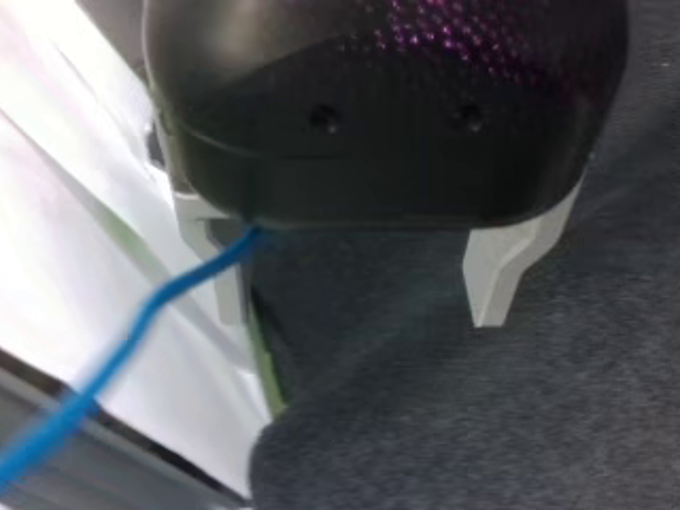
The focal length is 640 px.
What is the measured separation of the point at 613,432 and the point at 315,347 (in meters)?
0.398

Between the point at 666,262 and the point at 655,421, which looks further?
the point at 666,262

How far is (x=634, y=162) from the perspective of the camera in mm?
534

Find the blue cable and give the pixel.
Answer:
(117, 362)

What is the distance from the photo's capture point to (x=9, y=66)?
49.0cm

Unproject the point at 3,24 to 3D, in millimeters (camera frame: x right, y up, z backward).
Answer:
(-274, 188, -523)

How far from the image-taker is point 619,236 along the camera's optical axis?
1.601 feet

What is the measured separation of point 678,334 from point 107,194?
1.440ft

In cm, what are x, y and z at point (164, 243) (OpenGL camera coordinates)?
(-16.7, 1.1, -61.1)

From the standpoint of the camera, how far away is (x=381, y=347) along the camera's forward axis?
0.543m

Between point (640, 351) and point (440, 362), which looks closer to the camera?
point (640, 351)

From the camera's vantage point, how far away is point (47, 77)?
22.29 inches

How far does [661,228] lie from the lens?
0.477m

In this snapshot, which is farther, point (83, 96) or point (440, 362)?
point (83, 96)

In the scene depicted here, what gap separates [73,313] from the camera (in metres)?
0.376

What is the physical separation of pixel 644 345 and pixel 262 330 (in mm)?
446

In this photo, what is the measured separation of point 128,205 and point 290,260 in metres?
0.267

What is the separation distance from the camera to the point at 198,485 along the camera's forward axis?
0.420 metres
